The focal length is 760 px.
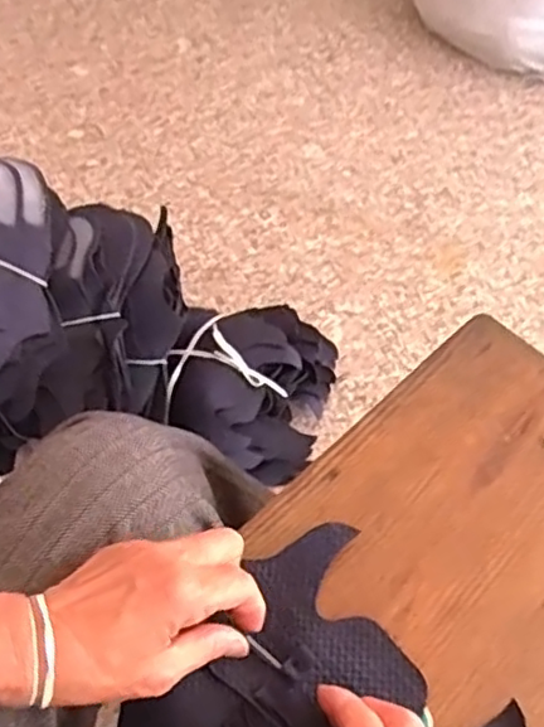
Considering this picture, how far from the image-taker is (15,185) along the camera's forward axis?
80.5 cm

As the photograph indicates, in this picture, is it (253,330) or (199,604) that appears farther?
(253,330)

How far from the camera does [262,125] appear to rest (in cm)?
123.9

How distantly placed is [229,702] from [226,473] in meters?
0.18

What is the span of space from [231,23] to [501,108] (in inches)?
17.86

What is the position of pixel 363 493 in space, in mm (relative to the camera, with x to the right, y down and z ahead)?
(57, 83, 470)

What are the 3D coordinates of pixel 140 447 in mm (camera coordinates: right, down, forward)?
(-75, 50, 430)

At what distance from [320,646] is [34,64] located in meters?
1.17

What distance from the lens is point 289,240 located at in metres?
1.12

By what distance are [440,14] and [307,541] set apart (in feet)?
3.56

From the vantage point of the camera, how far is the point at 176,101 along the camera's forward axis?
1.27 meters

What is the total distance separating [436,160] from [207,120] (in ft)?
1.14

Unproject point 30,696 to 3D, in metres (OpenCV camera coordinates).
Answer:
(-0.109, 0.149, 0.320)

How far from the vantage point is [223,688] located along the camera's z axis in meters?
0.39

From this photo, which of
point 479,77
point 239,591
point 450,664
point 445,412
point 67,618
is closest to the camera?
point 67,618

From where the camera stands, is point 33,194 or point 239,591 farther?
point 33,194

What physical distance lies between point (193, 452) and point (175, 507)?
5.6cm

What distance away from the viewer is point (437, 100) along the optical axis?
126.3 centimetres

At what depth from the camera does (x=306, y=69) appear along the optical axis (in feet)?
4.25

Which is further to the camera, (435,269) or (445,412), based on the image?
(435,269)

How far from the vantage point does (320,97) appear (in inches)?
49.77

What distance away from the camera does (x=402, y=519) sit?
46.1 cm

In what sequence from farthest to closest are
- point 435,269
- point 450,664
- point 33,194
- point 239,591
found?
1. point 435,269
2. point 33,194
3. point 450,664
4. point 239,591
